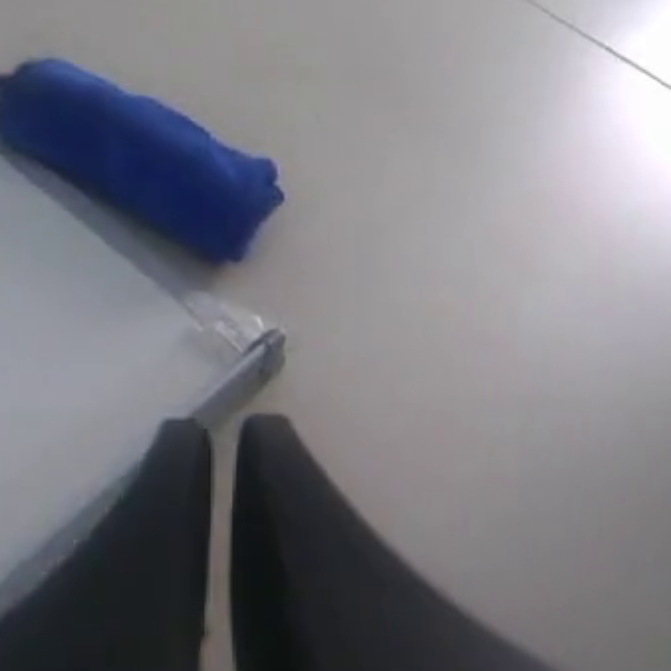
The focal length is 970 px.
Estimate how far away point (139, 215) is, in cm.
54.3
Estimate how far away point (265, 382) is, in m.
0.479
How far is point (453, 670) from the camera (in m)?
0.064
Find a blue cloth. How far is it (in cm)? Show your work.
Position in the image: (124, 147)
Edges: (107, 200), (159, 101)
Size in the image = √((159 - 107)² + (200 - 101)²) = 112 px
Physical size ≈ 6.0 cm
Distance = focal length × physical size / size in the image = 970 × 6.0 / 112 = 52.0 cm
